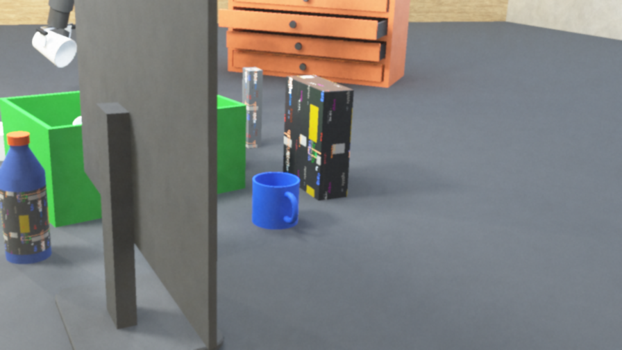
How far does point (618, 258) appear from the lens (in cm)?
114.7

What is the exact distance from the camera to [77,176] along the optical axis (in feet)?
3.829

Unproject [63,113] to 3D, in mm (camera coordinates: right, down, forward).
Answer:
(-490, -122, 1380)

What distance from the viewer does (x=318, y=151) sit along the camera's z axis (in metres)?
1.321

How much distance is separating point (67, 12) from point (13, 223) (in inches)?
42.91

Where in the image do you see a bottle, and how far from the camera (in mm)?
(23, 203), 1005 mm

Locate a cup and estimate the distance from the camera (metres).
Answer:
(56, 48), 1.957 metres

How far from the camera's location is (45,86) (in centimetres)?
224.9

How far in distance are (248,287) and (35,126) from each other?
47.3 centimetres

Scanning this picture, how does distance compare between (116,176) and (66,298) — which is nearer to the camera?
(116,176)

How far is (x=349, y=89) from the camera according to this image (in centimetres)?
130.5

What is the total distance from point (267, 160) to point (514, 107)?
3.365 feet

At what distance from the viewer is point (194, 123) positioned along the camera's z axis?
591mm

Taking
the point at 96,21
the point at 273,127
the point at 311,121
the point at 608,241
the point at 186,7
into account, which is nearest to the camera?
the point at 186,7

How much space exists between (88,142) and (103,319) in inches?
11.13

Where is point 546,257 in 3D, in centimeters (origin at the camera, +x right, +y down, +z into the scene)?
(38.5, 13.5, 113.7)

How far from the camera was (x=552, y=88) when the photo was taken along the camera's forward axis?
261.8cm

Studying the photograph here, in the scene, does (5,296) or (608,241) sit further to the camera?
(608,241)

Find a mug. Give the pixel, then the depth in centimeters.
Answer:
(275, 200), 118.4 centimeters

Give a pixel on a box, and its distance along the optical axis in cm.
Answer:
(318, 135), 131.6 cm

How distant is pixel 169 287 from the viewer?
0.719 meters
